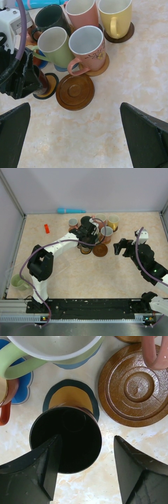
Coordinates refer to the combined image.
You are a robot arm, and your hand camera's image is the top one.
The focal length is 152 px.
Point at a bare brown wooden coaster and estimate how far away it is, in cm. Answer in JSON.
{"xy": [75, 91], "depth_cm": 41.6}
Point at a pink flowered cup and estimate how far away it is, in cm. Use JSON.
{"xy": [88, 43], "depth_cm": 39.6}
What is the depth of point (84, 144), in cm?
35.8
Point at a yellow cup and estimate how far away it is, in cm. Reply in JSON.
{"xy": [115, 14], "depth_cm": 35.0}
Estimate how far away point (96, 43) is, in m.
0.392
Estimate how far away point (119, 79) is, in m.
0.399
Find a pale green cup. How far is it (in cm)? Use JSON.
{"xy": [55, 43], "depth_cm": 42.3}
